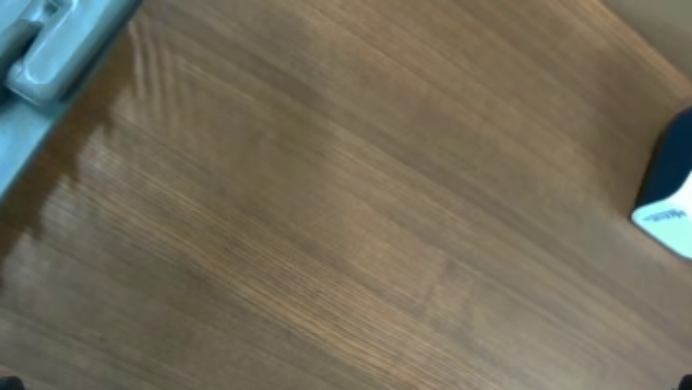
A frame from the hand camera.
distance from camera to point [41, 199] (cm)? 37.2 centimeters
distance from camera to point [554, 254] (cm)? 50.0 centimeters
distance from camera to point [398, 123] (cm)? 46.4 centimeters
distance from camera to point [203, 12] (cm)? 42.2 centimeters
distance from camera to point [230, 326] (cm)? 40.2 centimeters
distance from camera to point [618, 92] (cm)? 54.7 centimeters
